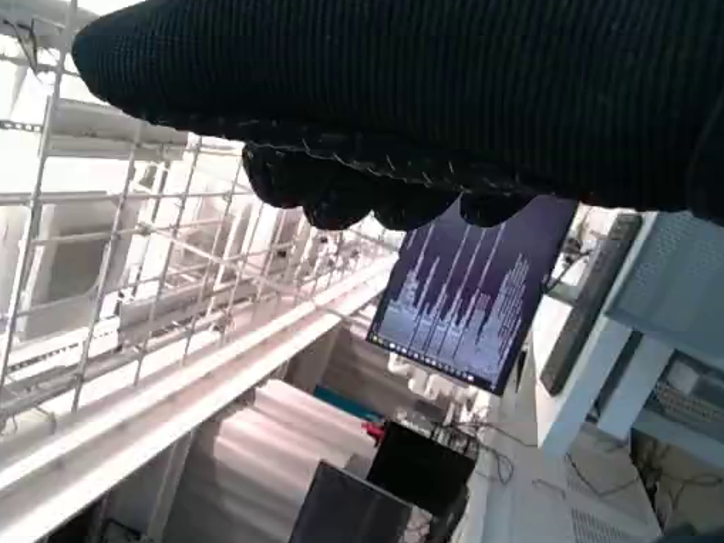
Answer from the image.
Please give distance of the spot at pixel (545, 114) from the glove @ (482, 73). [millimeters] Digits only.
Answer:
8
Please give distance of the spot at pixel (362, 91) from the spot at pixel (270, 30). [millimeters] Digits only.
Answer:
13
Please give distance of the spot at pixel (313, 83) from the spot at pixel (359, 2). [millimeters] Digits only.
Answer:
10
Please give distance of the spot at pixel (313, 26) from the spot at pixel (561, 47). [millimeters] Digits only.
Answer:
26
What distance is the spot at pixel (270, 30) from the camera at, in millimeters? Digits only.
Answer:
66
How far into the scene is the glove @ (482, 73), counting from the camera, in millimeters? Digits only.
Answer:
59
Estimate depth: the spot at pixel (362, 91). [millimeters] Digits only.
Answer:
64
